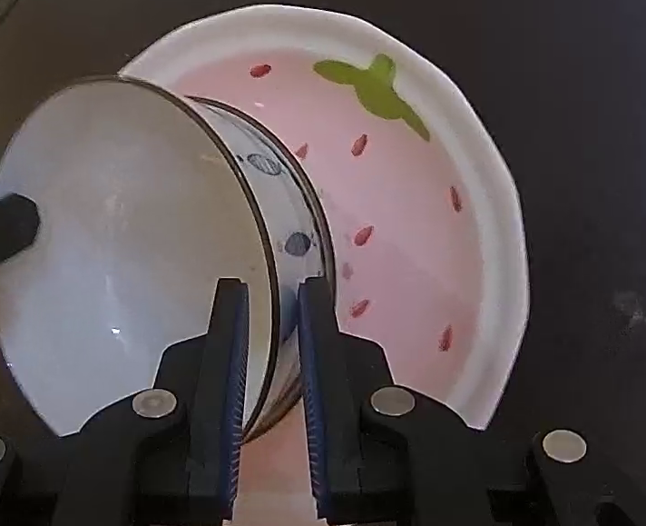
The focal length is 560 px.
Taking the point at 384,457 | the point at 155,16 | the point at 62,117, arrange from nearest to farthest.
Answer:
the point at 384,457
the point at 62,117
the point at 155,16

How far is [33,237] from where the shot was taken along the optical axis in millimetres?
161

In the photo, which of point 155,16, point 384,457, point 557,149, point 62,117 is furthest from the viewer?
point 155,16

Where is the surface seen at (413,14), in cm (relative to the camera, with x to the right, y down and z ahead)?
(4.0, -10.3, 21.7)

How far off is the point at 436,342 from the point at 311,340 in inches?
3.99

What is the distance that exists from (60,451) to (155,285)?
0.104m

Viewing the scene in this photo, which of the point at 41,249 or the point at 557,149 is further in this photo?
the point at 557,149

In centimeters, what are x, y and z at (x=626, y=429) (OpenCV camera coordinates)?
(11.9, 7.1, 19.2)

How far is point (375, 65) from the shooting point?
7.19 inches

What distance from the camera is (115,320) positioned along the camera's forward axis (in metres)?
0.177

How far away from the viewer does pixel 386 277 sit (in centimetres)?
20.6

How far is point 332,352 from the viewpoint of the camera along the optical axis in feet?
0.322

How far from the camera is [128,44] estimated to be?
27.0 centimetres

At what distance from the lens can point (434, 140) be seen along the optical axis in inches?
7.13

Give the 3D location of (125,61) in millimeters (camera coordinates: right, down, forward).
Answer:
(-105, -105, 271)

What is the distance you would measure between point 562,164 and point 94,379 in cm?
18.4

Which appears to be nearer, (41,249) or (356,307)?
(41,249)

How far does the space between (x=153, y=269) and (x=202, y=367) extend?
0.088 m

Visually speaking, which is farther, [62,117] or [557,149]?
[557,149]

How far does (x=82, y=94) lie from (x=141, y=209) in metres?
0.042

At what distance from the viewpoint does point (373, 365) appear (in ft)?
0.317

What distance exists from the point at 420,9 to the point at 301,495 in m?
0.200

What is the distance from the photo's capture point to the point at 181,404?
83 mm
